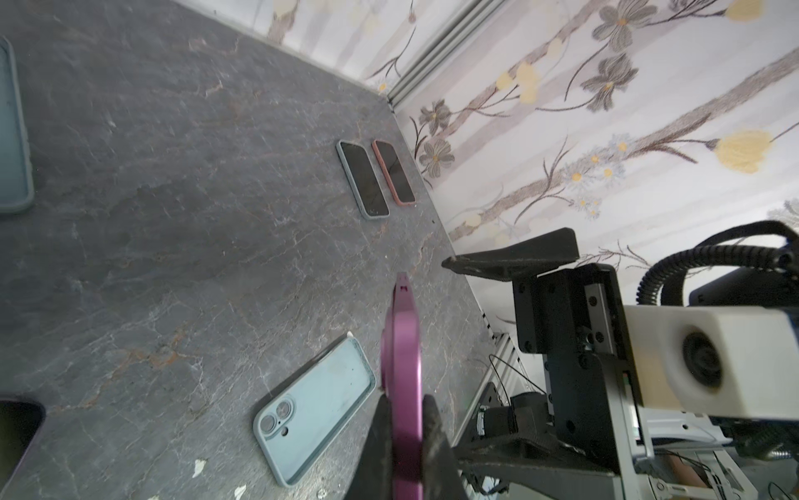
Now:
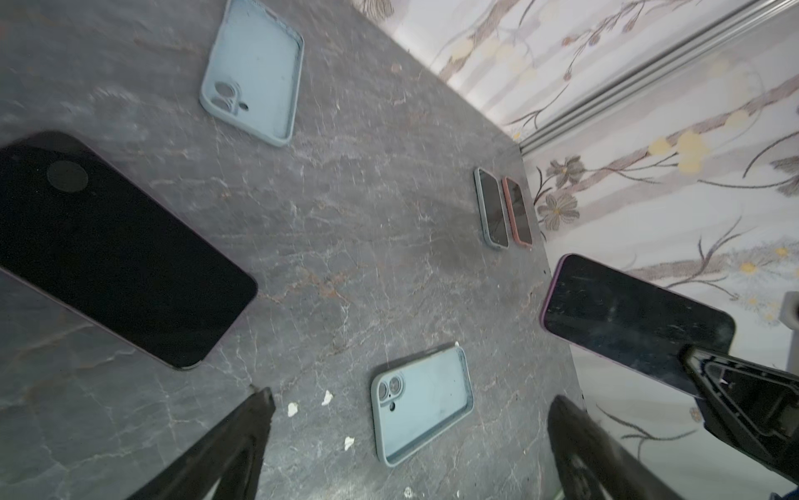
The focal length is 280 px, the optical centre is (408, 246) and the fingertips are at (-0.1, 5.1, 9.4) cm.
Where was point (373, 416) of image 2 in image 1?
[263, 452]
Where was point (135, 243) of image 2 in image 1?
out of view
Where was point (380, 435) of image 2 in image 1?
[274, 466]
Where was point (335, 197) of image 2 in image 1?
[143, 245]
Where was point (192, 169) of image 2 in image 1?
out of view
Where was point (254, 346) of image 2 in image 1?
[67, 472]
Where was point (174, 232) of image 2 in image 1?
out of view
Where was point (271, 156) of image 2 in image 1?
[9, 229]
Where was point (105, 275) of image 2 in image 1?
out of view
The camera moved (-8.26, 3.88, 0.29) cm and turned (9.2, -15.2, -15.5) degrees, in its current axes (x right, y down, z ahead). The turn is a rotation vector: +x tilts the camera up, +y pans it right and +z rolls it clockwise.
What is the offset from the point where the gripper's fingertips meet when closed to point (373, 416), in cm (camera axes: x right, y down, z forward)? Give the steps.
Match in image 1: (263, 452)
Lens distortion: small
Without the rotation = (263, 452) rotated by (-9.2, 15.2, 15.5) degrees = (282, 459)
Disparity in x = 282 - 373 = -91 px
Pixels from centre = 282 - 408 = -126 px
Depth = (focal length × move right - pixels from centre × move ahead) / disparity = (280 × (-8.26) - (-126) × 0.29) / (-91) = (-2312.8 - (-36.54)) / (-91) = -2276.26 / (-91) = 25.0 cm
Right of the camera ≈ -3.2 cm
Down from the camera ≈ 14.3 cm
Offset = (right, down, depth) - fingertips = (-3.2, 14.3, 25.0) - (-0.1, 5.1, 9.4) = (-3.1, 9.2, 15.6) cm
Would closing now pinch that exact spot? no
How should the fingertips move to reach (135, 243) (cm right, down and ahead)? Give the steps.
Match in image 1: out of view, so can't triangulate
Depth by eye ≈ 17.6 cm
Right of the camera ≈ -17.3 cm
Down from the camera ≈ -0.1 cm
Offset = (right, down, depth) - fingertips = (-17.3, -0.1, 17.6) - (-0.1, 5.1, 9.4) = (-17.2, -5.2, 8.2) cm
Would closing now pinch that exact spot? no
